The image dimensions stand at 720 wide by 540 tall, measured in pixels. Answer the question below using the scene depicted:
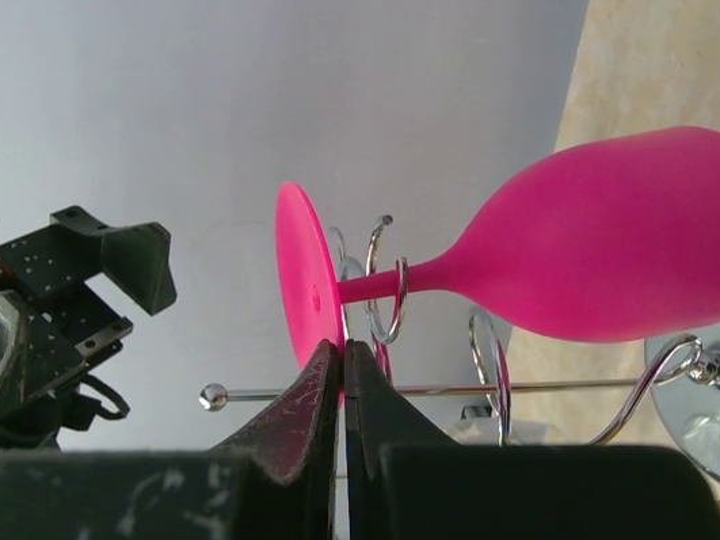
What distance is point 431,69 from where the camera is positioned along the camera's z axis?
0.531m

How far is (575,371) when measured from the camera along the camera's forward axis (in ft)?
1.597

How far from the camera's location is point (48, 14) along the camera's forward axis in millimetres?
460

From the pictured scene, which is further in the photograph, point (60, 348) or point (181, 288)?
point (181, 288)

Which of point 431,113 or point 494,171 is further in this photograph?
point 494,171

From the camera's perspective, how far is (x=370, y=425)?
0.085m

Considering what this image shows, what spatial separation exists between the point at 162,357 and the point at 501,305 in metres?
0.554

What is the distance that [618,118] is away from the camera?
0.423m

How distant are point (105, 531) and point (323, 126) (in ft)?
1.757

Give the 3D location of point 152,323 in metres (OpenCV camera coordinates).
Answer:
(-0.238, 0.062, 0.609)

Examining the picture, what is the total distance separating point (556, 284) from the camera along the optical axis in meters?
0.160

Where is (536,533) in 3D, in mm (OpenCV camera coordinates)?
(10, 15, 31)

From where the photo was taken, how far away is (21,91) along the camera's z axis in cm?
48.3

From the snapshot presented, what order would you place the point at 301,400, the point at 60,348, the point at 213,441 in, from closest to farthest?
the point at 301,400 → the point at 60,348 → the point at 213,441

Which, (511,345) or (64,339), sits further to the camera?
(511,345)

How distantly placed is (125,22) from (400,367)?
49.2cm

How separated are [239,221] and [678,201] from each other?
0.472 meters

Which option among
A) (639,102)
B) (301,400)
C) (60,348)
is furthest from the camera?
(639,102)

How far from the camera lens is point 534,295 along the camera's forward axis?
0.161 metres

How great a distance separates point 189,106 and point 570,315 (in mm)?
451

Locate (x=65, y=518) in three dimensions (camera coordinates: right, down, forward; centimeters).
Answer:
(-1.7, 1.5, 3.1)

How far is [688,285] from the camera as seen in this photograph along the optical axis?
16.2 centimetres

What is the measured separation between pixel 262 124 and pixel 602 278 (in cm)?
43.4
